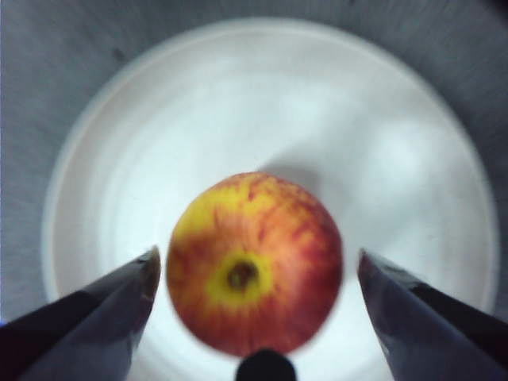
- How much farther forward along the gripper's pointing direction is the plate near <318, 118> than the fingertips?
(A) 8.4 cm
(B) 6.0 cm
- B
- Which way and how far, horizontally and vertically, to line the fingers up with the plate near <318, 118>?
(A) 2.9 cm right, 4.2 cm up
(B) 2.9 cm right, 4.2 cm down
(C) 2.9 cm left, 4.2 cm up
(D) 2.9 cm left, 4.2 cm down
- A
- Which side of the fingers is the apple near <254, 265> on, and how far over (cm)?
- 0.2 cm left
